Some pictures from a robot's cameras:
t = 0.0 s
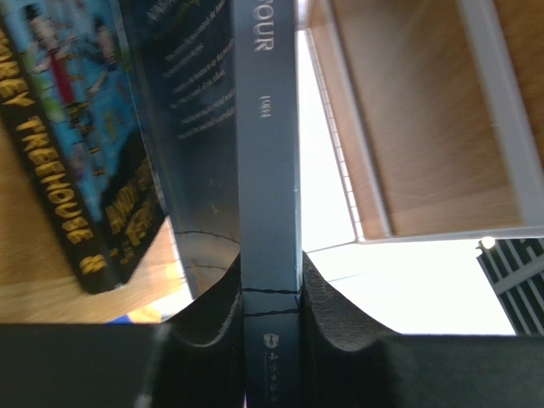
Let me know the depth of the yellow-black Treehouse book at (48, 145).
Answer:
approximately 15.3 cm
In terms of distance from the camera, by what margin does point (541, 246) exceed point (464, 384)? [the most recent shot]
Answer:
approximately 209.7 cm
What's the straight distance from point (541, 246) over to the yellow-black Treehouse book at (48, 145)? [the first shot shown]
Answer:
approximately 261.0 cm
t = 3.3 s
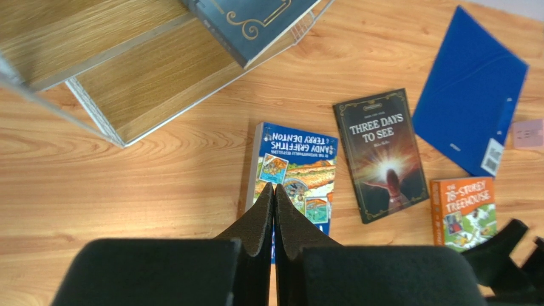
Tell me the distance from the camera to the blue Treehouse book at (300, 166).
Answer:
approximately 41.1 cm
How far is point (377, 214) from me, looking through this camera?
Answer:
approximately 47.1 cm
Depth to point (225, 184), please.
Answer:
approximately 39.9 cm
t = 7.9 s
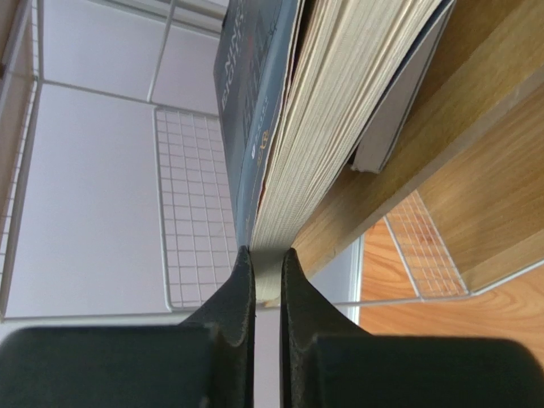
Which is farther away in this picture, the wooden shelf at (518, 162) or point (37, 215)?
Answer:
point (37, 215)
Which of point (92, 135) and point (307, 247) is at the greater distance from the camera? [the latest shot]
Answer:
point (92, 135)
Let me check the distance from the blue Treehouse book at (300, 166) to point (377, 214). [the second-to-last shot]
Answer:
approximately 17.2 cm
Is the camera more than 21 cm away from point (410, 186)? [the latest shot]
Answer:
no
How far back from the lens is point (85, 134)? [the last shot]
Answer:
approximately 45.2 cm
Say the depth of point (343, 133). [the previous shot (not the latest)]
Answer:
approximately 45.9 cm
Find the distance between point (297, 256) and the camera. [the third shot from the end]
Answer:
approximately 9.8 cm
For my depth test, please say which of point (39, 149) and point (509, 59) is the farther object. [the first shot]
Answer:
point (509, 59)
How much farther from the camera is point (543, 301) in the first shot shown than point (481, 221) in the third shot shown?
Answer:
186.0 cm
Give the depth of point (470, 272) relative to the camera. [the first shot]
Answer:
approximately 104.3 cm
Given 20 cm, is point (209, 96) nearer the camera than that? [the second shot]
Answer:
no
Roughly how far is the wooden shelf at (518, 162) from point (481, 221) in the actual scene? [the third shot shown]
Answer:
approximately 6.6 cm
